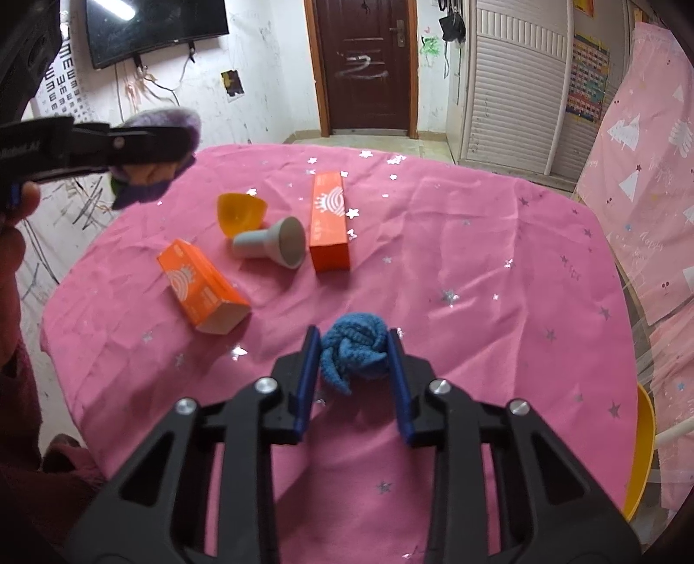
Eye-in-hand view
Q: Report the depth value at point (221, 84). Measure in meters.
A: 1.19 m.
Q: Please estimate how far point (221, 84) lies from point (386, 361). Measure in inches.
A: 71 in.
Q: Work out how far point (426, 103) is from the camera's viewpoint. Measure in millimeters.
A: 1933 mm.
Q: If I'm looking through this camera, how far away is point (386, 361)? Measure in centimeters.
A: 11 cm.
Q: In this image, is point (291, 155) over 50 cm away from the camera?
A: No.
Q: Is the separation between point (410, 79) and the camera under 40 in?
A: No.
